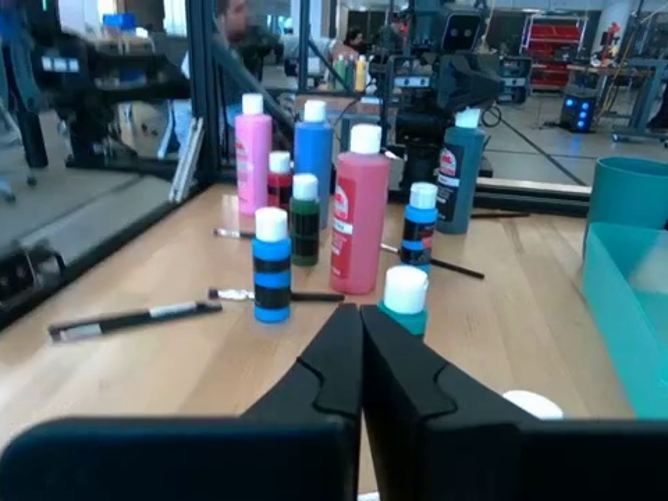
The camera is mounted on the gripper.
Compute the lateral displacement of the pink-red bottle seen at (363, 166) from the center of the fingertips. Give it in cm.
2.8cm to the right

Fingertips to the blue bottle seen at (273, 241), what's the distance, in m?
Around 0.278m

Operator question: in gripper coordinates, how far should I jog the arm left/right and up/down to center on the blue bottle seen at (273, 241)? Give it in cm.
5.0cm to the left, 7.4cm down

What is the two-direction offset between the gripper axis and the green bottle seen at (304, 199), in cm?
2.8cm to the left, 6.8cm down

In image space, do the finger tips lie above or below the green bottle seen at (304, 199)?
Below

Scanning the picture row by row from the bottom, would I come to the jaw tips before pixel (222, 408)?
No

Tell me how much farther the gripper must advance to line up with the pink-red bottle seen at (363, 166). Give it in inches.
Around 12.1in

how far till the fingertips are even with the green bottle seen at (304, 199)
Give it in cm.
Around 37.8cm

